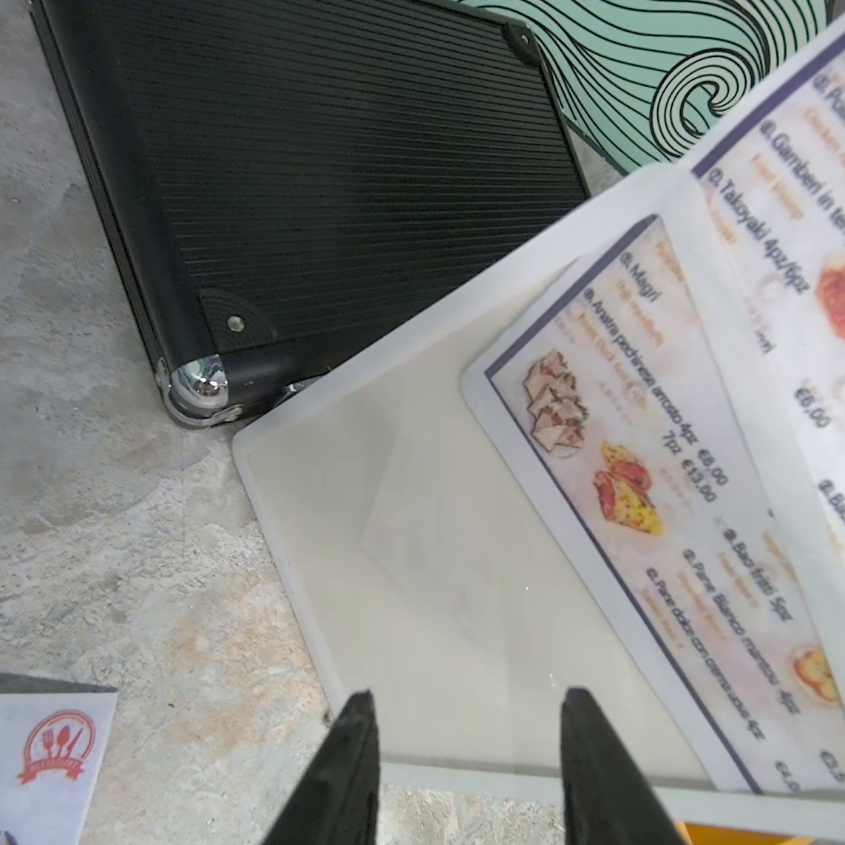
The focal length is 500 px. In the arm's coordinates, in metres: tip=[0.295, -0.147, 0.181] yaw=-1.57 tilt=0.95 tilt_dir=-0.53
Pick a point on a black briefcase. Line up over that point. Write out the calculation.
Black briefcase: pixel (305, 164)
Going straight down, the gripper lands at: (253, 640)
Error right in the picture ≈ -0.015 m (measured in the arm's xy plane; from this camera angle, the point appears right of the landing spot)
Error up in the picture ≈ 0.200 m
Picture right, in the arm's axes = (cos(yaw), sin(yaw)) = (cos(-1.57), sin(-1.57)) = (0.001, -1.000)
Picture up, in the arm's axes = (-sin(yaw), cos(yaw)) = (1.000, 0.001)
Move = error right × picture right + error up × picture up = -0.015 × (0.001, -1.000) + 0.200 × (1.000, 0.001) = (0.200, 0.015) m
Goal = tip + move = (0.295, -0.147) + (0.200, 0.015) = (0.495, -0.132) m
Distance to move = √(0.200² + 0.015²) = 0.201 m
Lined up already (within 0.02 m)? 0.201 ≥ 0.02, so no
